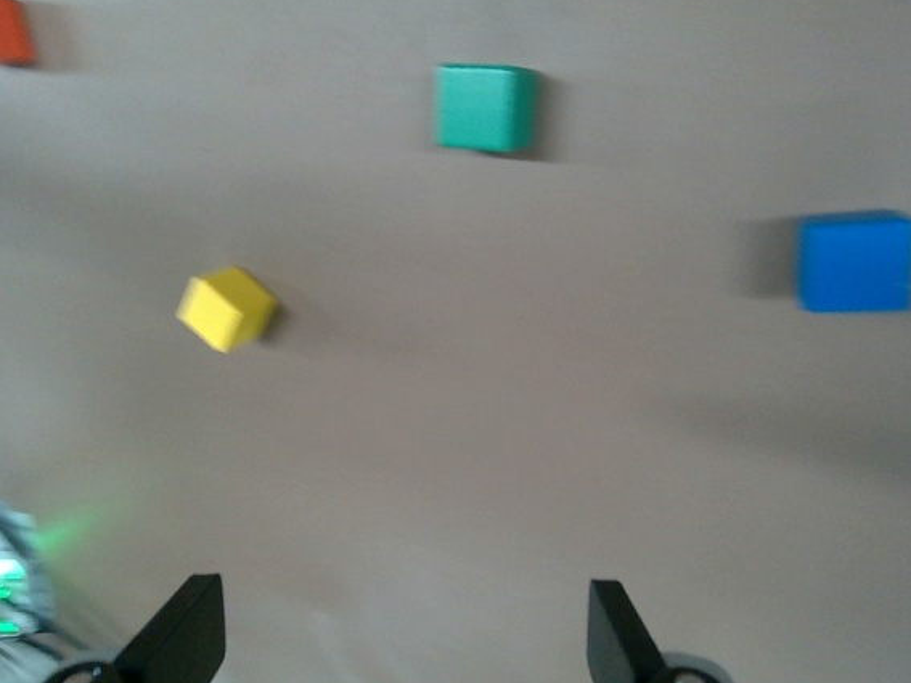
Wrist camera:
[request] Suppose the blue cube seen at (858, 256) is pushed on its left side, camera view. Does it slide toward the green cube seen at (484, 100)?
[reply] no
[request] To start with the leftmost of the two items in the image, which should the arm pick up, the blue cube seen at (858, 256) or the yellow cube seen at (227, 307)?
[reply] the yellow cube
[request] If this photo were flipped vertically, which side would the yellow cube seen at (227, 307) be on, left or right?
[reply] left
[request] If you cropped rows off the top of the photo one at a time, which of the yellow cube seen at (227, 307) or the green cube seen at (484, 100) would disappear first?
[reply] the green cube
